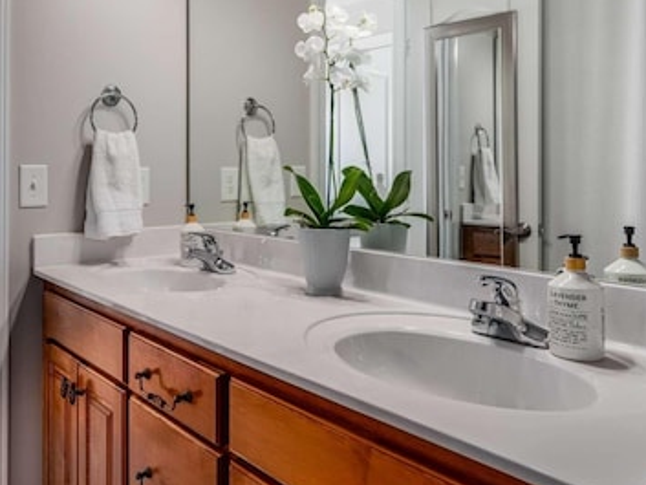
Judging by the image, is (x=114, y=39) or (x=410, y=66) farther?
(x=114, y=39)

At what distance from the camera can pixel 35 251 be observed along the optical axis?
1.84m

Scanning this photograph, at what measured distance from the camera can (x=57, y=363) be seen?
1.76 meters

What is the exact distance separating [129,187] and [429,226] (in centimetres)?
97

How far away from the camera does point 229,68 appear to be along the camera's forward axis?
206 cm

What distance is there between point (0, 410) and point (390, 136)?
4.51 ft

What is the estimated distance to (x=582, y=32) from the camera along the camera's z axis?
1.27m

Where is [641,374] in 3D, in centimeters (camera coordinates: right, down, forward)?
(48, 19, 107)

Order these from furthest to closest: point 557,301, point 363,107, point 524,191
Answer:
point 363,107 > point 524,191 > point 557,301

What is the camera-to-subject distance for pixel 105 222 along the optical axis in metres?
1.89

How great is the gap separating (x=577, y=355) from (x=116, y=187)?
139 cm

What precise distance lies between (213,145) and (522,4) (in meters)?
1.13

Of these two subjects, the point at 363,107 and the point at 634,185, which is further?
the point at 363,107

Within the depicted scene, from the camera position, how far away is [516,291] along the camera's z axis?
1.29 m

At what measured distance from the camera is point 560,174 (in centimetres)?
133

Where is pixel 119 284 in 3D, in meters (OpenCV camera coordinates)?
(-0.55, 0.11, 1.67)

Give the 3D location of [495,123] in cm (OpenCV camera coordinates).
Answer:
(37, -26, 142)

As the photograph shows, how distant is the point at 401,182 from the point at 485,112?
0.89 ft

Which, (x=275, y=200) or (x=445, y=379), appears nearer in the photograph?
(x=445, y=379)

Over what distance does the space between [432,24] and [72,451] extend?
1447 millimetres

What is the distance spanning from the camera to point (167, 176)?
7.09 ft

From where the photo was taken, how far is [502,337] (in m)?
1.23

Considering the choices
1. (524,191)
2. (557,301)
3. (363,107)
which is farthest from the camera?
(363,107)
